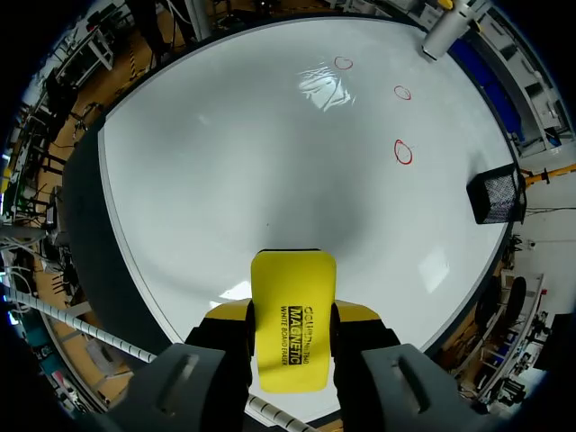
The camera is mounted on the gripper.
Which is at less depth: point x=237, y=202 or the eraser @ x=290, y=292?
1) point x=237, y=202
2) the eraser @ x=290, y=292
2
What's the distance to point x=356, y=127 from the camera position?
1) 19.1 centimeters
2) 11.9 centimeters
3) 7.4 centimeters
1
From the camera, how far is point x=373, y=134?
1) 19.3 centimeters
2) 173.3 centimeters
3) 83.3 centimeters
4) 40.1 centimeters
1
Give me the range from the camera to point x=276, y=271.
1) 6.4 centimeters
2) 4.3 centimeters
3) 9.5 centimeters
3
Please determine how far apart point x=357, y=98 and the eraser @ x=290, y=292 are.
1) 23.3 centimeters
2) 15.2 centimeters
1
